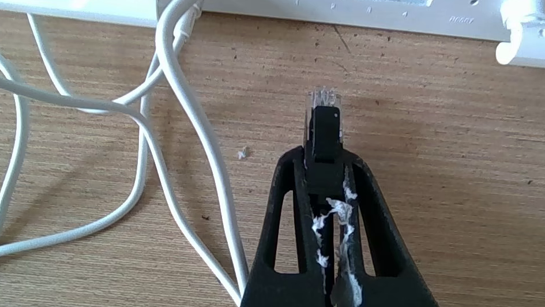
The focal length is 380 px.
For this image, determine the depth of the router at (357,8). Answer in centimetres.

Approximately 14.1 cm

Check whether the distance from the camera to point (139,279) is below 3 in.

Nope

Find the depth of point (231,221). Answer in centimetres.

Approximately 12.0 cm

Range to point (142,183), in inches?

Approximately 5.0 in

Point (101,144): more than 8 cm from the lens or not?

Yep

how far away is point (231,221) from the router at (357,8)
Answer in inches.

Approximately 3.5 in

